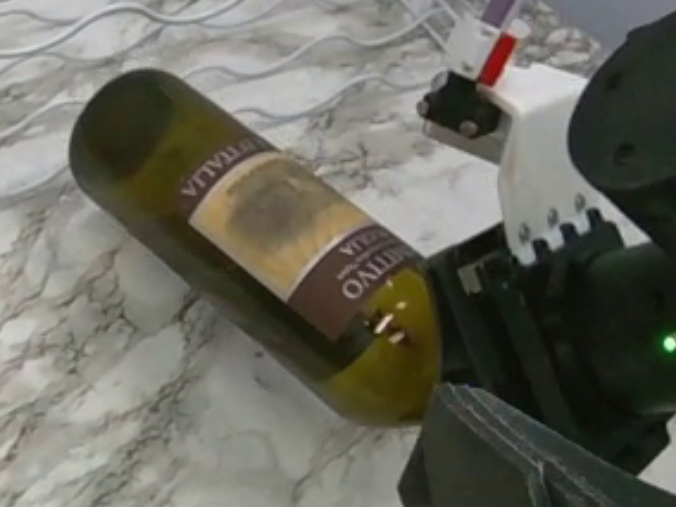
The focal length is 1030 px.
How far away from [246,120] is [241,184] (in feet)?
0.63

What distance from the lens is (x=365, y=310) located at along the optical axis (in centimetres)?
40.8

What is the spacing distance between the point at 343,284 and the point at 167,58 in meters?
0.28

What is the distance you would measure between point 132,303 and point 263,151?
0.12 metres

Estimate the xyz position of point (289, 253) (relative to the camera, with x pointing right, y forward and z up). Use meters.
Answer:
(-0.021, 0.422, 0.000)

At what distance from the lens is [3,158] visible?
552 millimetres

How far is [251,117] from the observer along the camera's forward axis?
0.62 metres

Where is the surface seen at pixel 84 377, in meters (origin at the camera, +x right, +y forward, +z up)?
(-0.123, 0.486, -0.060)

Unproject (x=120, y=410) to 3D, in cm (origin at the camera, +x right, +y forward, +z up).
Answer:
(-10.4, 48.1, -7.5)

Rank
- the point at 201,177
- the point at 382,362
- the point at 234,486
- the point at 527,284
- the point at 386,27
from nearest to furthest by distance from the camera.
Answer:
1. the point at 527,284
2. the point at 382,362
3. the point at 201,177
4. the point at 234,486
5. the point at 386,27

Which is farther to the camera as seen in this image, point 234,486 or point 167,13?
point 167,13

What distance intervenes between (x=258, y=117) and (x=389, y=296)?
0.25 m

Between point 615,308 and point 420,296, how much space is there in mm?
86

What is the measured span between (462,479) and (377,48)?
586 mm

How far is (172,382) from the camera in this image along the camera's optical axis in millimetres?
500

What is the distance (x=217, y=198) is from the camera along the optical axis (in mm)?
438

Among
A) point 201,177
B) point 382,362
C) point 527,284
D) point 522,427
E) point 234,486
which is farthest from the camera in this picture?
point 234,486

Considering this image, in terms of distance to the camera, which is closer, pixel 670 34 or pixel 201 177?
pixel 670 34

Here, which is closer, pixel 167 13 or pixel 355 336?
pixel 355 336

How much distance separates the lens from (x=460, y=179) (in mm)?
645

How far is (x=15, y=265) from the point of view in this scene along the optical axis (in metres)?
0.51

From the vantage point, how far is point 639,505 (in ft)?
0.34

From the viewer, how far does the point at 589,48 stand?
0.76 m
